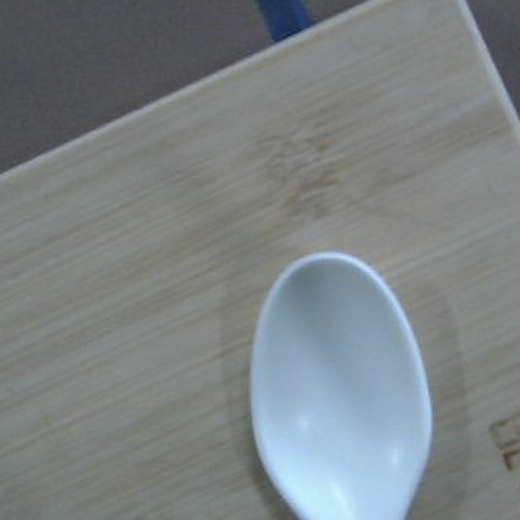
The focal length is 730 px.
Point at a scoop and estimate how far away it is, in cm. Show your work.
Position in the image: (339, 386)
Edge pixels: (258, 446), (428, 446)
Size in the image = 428 - 258 = 170 px
True size: about 3.4 cm
Distance = focal length * true size / size in the image = 730 * 3.4 / 170 = 14.6 cm
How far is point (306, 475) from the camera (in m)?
0.14
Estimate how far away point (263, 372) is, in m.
0.14
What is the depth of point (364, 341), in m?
0.14
